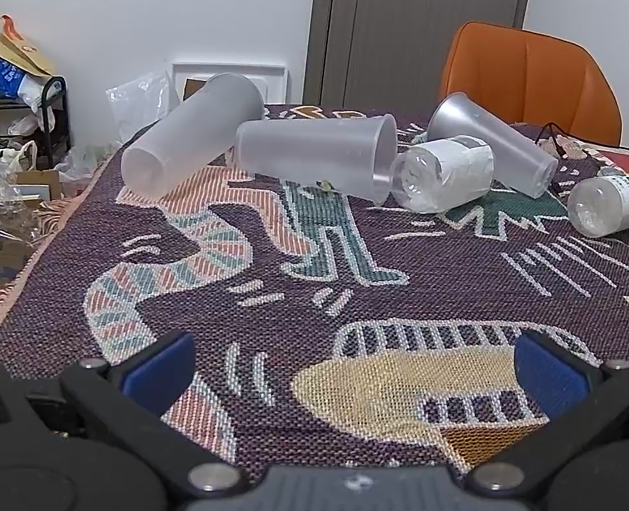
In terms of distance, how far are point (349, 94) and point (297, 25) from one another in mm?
350

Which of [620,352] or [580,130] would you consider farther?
[580,130]

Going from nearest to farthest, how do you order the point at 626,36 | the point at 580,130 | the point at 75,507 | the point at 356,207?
the point at 75,507 < the point at 356,207 < the point at 580,130 < the point at 626,36

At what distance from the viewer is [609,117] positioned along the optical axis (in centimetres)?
93.0

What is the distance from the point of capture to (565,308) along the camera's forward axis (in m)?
0.35

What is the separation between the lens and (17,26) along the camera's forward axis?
154.0 cm

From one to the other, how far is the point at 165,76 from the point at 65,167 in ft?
1.65

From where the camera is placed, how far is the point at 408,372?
28.8 cm

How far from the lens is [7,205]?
3.658 feet

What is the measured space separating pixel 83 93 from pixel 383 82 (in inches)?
48.41

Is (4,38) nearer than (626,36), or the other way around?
(626,36)

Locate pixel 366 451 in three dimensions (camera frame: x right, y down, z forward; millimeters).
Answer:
(25, 103, 239)

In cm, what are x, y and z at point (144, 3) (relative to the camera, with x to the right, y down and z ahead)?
(-66.9, -93.9, 159.5)

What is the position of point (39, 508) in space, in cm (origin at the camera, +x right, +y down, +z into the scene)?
(-3.7, 3.4, 5.0)

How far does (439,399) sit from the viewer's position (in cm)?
27.0

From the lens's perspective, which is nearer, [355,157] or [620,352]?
[620,352]

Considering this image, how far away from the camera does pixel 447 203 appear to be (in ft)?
1.47

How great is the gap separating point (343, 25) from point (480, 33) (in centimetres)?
92.3

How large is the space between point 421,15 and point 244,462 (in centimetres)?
186.1

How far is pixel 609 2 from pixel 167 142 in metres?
1.48

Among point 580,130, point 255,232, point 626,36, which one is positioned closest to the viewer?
point 255,232

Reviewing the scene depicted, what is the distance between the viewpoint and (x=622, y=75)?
118.3 cm

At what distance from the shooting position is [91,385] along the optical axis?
86 millimetres
